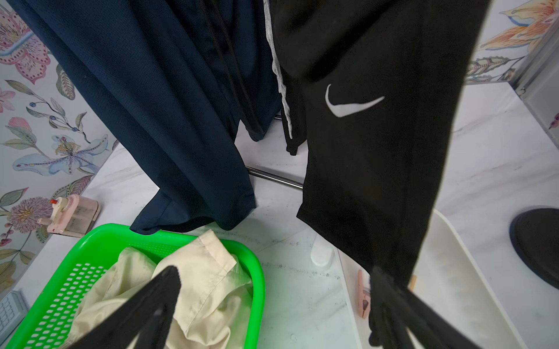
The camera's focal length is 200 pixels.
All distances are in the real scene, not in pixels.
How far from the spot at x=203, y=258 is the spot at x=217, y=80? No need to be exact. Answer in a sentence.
My estimate is 259 millimeters.
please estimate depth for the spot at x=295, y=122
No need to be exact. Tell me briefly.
Close to 346 millimeters.
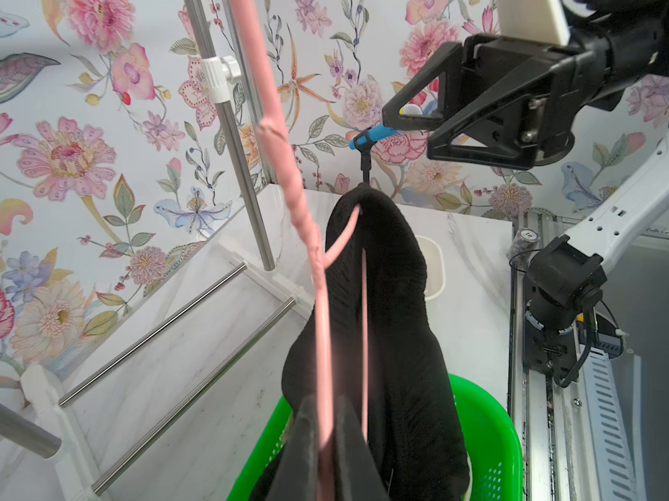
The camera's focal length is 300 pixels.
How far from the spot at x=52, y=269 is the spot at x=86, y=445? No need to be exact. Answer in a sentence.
My estimate is 288 millimeters.
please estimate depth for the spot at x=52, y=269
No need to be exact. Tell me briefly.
Close to 535 millimeters.
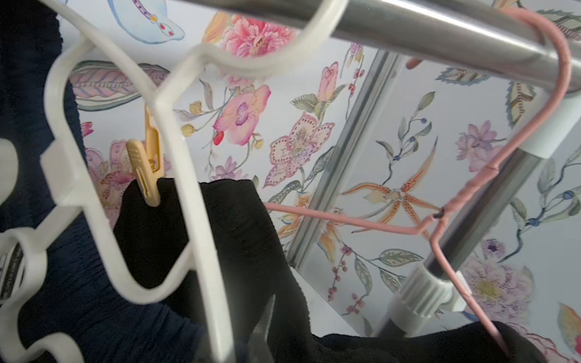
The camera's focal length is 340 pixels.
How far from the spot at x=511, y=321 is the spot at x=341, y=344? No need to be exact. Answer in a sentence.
My estimate is 544 millimeters.
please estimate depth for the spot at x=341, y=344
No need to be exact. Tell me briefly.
Close to 235 millimeters.
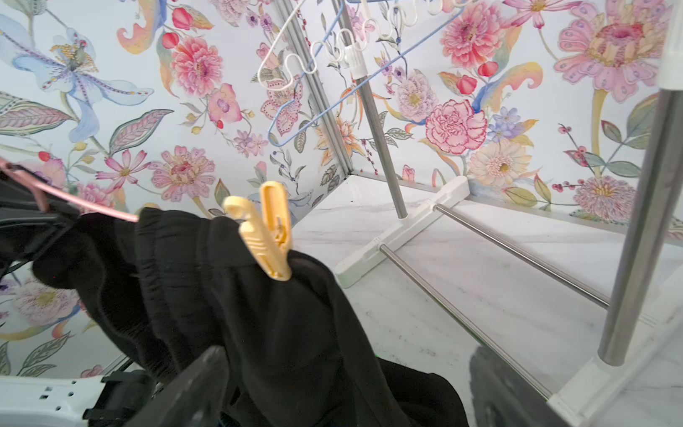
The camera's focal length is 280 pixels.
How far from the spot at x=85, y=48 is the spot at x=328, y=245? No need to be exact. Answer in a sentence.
My estimate is 657 millimeters.
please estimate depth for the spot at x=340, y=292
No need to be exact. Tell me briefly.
Close to 168 millimeters.
